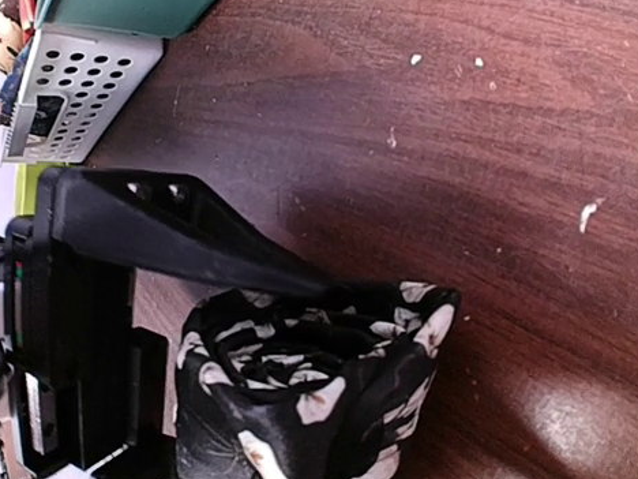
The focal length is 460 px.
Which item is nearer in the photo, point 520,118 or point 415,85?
point 520,118

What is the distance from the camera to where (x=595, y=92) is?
90 mm

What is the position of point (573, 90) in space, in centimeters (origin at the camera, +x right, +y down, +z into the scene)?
(6.0, -3.5, 9.4)

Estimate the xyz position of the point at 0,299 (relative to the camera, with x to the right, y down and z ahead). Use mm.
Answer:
(-103, 20, 125)

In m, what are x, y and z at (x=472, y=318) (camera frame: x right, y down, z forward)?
(0.039, 0.020, 0.113)

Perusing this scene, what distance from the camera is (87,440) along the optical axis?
0.145 metres

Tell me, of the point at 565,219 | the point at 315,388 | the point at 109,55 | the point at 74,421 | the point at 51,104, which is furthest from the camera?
the point at 51,104

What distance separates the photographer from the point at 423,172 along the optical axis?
126 mm

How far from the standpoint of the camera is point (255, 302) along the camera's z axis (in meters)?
0.117

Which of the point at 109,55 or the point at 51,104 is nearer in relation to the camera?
the point at 109,55

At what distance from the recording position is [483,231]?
4.41 inches

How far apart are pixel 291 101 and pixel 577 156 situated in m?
0.108

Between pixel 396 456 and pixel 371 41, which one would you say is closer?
pixel 396 456

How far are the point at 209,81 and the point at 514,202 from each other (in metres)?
0.166

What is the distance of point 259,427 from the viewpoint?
6.9cm

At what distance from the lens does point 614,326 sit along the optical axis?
0.282 ft

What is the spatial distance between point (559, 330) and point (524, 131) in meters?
0.048

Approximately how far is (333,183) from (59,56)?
0.192 metres

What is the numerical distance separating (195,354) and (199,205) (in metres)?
0.069

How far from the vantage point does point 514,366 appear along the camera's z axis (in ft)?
0.340

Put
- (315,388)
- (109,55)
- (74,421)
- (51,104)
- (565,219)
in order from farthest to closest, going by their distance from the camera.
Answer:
(51,104), (109,55), (74,421), (565,219), (315,388)

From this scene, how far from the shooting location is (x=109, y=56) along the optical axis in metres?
0.243

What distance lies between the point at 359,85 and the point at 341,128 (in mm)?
16
